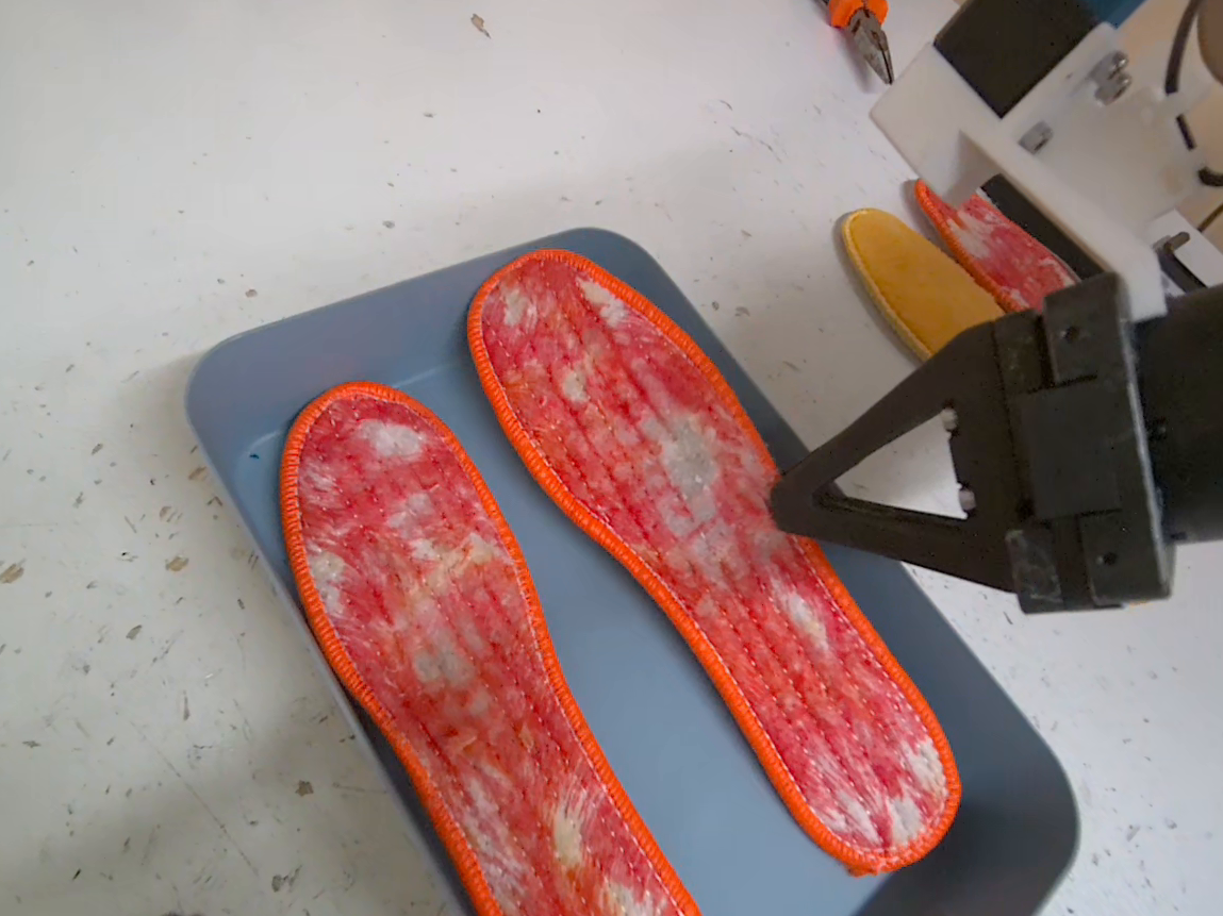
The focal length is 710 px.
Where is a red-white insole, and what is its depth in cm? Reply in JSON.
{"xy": [635, 438], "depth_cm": 27.2}
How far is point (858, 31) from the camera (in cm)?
48.6
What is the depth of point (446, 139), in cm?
35.1
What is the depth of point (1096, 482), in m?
0.166
